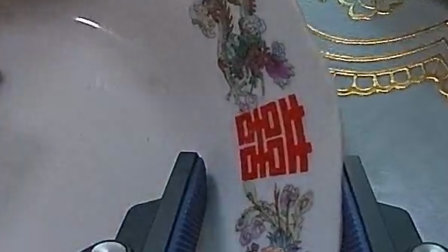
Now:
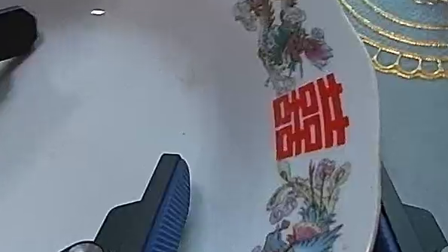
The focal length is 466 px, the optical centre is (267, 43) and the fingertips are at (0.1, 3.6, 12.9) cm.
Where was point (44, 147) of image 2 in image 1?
[12, 193]
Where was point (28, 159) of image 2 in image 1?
[0, 201]
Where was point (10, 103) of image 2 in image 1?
out of view
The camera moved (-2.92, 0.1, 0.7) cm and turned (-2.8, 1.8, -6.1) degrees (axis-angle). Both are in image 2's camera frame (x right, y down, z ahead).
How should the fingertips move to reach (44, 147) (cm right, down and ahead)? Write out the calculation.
Same point in image 1: (12, 193)
Lens distortion: too large to triangulate
Depth by eye: about 14.7 cm
Right of the camera: about -7.8 cm
Down from the camera: about 3.7 cm
Offset = (right, down, depth) - fingertips = (-7.8, 3.7, 14.7) - (0.1, 3.6, 12.9) = (-7.9, 0.1, 1.8) cm
Between the fingers? no
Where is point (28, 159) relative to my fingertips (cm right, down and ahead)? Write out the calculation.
Same point in image 1: (0, 201)
Lens distortion: too large to triangulate
Depth by eye: about 14.5 cm
Right of the camera: about -8.4 cm
Down from the camera: about 4.1 cm
Offset = (right, down, depth) - fingertips = (-8.4, 4.1, 14.5) - (0.1, 3.6, 12.9) = (-8.5, 0.5, 1.6) cm
Between the fingers? no
